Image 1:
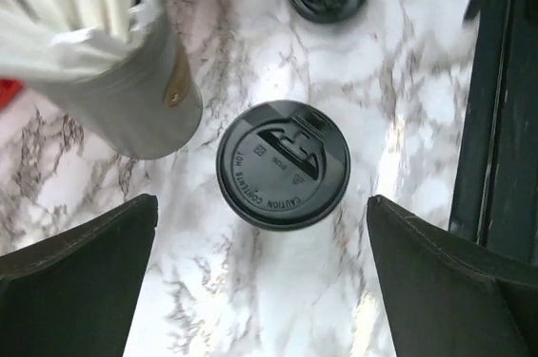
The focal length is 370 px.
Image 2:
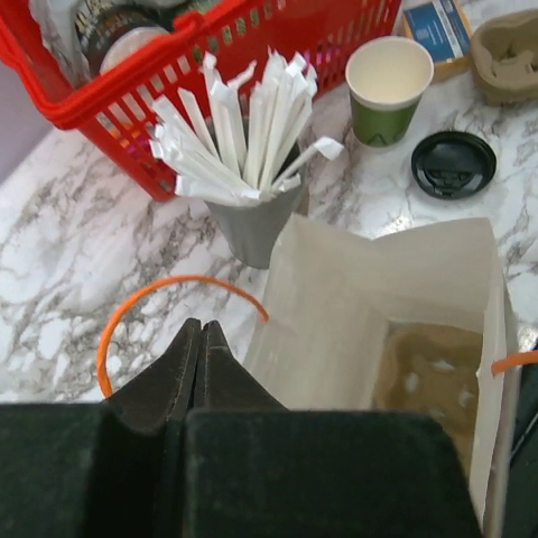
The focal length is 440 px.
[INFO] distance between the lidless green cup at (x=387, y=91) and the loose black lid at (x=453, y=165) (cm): 12.0
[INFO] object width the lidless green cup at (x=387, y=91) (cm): 8.6
